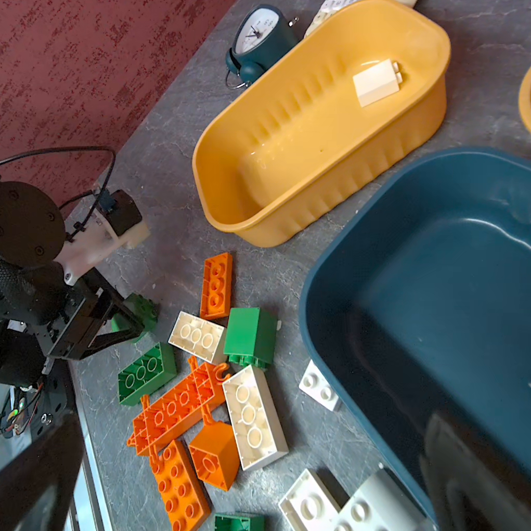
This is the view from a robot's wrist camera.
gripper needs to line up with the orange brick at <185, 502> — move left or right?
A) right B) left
B
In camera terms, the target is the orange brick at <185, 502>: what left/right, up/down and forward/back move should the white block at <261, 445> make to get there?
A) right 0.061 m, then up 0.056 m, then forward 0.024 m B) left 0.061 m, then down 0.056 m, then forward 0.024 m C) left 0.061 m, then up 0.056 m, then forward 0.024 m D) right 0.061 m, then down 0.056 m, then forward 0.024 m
B
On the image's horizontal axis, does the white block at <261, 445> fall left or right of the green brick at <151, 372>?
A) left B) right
B
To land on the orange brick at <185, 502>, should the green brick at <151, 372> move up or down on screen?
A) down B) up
A
